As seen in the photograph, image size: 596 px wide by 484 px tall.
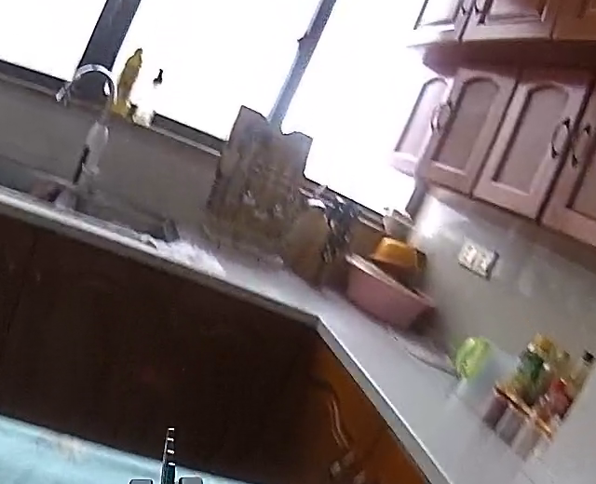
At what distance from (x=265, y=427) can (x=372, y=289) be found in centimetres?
54.7

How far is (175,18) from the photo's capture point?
5.632ft

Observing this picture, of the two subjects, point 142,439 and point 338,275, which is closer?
point 142,439

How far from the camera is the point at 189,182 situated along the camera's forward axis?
1.670m

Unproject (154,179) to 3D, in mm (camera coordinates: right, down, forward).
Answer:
(-405, -185, 1643)

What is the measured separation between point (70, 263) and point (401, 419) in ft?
2.273

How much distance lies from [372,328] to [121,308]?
63.0 centimetres

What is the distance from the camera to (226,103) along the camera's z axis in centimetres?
178.8

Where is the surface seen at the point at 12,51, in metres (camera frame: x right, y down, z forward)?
(-0.847, -0.629, 1.610)

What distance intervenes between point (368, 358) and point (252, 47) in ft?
3.530

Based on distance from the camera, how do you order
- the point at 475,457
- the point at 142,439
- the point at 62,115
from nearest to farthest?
1. the point at 475,457
2. the point at 142,439
3. the point at 62,115

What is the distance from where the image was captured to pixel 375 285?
5.358 feet

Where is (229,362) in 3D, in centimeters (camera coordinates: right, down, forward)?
(-14.2, 25.3, 121.0)

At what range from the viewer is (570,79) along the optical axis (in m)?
1.352

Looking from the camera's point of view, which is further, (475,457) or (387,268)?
(387,268)

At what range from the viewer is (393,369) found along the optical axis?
1.192 m

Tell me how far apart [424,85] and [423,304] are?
0.766 metres

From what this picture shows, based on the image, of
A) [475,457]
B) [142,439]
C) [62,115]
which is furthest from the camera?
[62,115]

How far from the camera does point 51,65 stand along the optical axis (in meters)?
1.647

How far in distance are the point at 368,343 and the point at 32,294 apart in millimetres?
733

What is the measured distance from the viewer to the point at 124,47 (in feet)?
5.549

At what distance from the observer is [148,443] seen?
1.187 metres

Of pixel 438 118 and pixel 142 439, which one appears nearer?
pixel 142 439
